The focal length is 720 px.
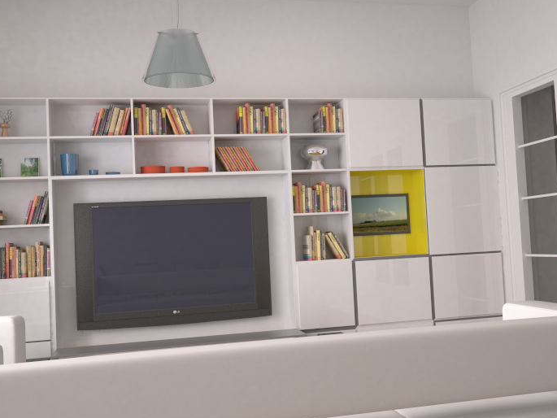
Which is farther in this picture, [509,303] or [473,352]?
[509,303]

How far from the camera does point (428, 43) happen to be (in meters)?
7.13

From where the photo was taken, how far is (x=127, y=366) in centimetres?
236

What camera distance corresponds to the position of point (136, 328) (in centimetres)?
638

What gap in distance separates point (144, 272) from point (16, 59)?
2.14 m

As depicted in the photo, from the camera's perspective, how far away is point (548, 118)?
673 cm

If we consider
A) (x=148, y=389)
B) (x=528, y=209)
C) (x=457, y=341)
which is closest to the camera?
(x=148, y=389)

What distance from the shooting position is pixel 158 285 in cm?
636

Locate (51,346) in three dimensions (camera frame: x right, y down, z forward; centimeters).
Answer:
(-182, 110, 598)

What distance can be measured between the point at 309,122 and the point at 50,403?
4778 mm

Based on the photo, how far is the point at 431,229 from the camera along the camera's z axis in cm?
661

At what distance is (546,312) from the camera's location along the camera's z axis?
3064mm

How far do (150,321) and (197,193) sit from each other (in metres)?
1.19

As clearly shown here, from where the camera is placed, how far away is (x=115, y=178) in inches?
244

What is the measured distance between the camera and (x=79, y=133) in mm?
6382

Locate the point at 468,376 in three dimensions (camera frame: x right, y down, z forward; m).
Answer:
(0.69, 0.61, 2.57)

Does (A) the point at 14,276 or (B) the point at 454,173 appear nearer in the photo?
(A) the point at 14,276

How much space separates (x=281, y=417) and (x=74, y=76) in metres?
4.81

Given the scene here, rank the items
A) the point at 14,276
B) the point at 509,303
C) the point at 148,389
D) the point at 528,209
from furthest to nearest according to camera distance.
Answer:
the point at 528,209, the point at 14,276, the point at 509,303, the point at 148,389

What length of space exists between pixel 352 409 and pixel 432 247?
14.1 feet

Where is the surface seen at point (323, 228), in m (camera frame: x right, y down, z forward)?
(0.42, 0.19, 6.73)

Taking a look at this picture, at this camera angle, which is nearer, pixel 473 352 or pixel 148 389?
pixel 148 389

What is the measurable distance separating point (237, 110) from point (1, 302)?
2511mm
